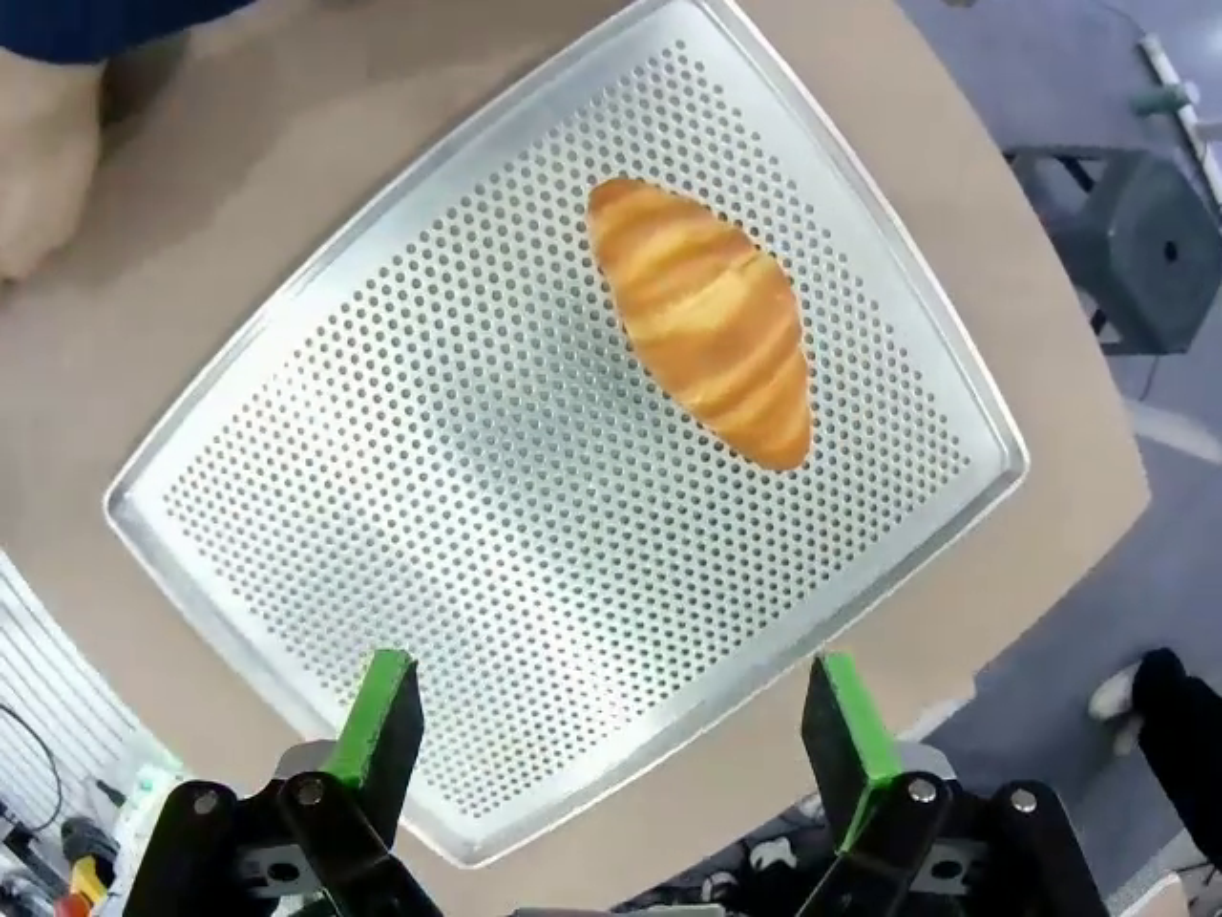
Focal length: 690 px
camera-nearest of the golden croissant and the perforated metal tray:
The golden croissant
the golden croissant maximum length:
0.131m
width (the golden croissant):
0.070m
